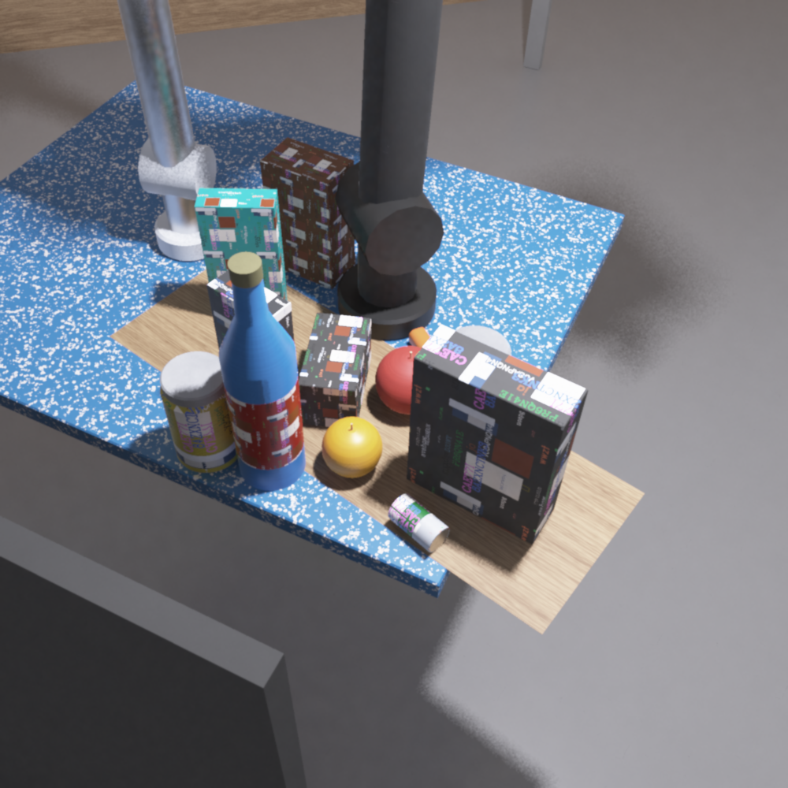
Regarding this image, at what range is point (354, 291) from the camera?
1.149 metres

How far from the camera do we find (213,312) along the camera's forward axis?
0.965 metres

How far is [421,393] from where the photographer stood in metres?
0.873

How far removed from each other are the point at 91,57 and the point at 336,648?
2412 millimetres

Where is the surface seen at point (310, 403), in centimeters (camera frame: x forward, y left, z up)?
(101.3, 9.6, -1.1)

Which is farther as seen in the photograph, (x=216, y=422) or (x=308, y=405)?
(x=308, y=405)

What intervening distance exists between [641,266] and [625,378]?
0.435 meters

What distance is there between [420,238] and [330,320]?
0.146m

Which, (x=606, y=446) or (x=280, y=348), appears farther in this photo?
(x=606, y=446)

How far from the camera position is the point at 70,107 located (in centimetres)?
288.2

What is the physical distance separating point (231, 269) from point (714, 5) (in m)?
3.366

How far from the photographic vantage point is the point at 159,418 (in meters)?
1.046

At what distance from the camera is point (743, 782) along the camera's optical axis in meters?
1.521

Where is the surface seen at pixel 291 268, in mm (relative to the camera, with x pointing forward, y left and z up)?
(1215, 143, 175)

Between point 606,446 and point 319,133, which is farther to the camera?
point 606,446

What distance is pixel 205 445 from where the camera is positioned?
37.45 inches

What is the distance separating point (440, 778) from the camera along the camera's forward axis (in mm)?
1514

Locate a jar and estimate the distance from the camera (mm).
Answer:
(198,412), 910 mm
